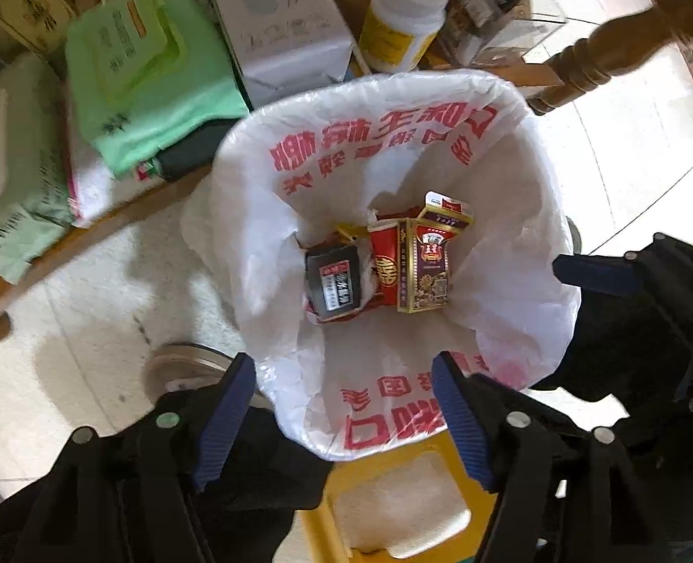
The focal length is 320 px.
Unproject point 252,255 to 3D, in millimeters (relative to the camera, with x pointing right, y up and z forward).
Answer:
(-51, 14, 165)

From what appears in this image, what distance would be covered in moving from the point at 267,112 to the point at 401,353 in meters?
0.217

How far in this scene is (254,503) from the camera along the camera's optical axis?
0.545ft

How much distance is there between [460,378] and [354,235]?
0.778ft

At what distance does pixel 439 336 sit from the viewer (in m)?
0.279

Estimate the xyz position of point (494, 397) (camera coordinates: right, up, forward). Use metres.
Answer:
(0.045, -0.035, 0.084)

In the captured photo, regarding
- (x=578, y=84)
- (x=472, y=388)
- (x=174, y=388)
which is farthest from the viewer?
(x=174, y=388)

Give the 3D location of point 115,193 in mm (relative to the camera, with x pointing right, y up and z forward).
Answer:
(-160, 60, 172)

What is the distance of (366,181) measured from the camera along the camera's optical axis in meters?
0.292

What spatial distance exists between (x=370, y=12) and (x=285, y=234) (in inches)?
6.37

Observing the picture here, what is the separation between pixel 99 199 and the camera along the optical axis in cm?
16.9

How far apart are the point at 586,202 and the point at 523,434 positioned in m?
0.573

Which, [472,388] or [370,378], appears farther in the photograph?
[370,378]

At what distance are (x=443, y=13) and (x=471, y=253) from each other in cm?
20.8

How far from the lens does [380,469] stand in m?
0.363

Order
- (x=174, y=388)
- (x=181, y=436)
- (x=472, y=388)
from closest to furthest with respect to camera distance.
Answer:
(x=181, y=436), (x=472, y=388), (x=174, y=388)

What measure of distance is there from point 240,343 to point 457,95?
0.361m

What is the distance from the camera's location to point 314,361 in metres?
0.257

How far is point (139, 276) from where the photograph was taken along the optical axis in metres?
0.356

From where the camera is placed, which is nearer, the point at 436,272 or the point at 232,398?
the point at 232,398

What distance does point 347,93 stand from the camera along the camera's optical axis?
159 millimetres

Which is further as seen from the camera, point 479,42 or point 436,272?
point 436,272

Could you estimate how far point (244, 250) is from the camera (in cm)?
16.0
